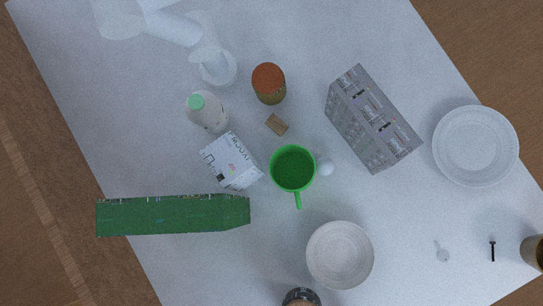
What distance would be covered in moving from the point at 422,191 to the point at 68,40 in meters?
0.867

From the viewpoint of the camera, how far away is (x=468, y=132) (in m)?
0.898

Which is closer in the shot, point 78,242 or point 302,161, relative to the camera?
point 78,242

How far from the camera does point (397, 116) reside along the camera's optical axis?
2.275 ft

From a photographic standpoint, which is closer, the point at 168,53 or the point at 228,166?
the point at 228,166

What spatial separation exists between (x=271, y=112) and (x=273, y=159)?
133 millimetres

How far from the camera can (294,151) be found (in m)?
0.922

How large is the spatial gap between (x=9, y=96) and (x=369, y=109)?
0.658 m

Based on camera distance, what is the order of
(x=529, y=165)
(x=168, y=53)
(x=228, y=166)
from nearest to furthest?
(x=228, y=166), (x=168, y=53), (x=529, y=165)

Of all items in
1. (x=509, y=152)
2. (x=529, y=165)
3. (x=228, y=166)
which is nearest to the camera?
(x=228, y=166)

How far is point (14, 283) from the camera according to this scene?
6.026 ft

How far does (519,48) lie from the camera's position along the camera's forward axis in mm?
1791

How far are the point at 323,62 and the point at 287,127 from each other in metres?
0.168

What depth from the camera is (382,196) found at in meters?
0.900

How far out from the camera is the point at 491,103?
1772mm

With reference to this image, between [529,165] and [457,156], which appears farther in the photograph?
[529,165]

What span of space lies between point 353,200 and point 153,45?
56.9 centimetres

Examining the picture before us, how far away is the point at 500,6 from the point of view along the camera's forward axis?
1819mm

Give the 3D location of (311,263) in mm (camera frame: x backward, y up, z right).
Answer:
(-867, -224, 80)

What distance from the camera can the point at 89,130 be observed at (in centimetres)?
96.9

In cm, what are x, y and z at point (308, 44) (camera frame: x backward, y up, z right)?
(-95.4, 24.1, 8.2)

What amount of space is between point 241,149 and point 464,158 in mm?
479

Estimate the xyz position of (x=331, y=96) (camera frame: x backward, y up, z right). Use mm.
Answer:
(-758, 100, 106)
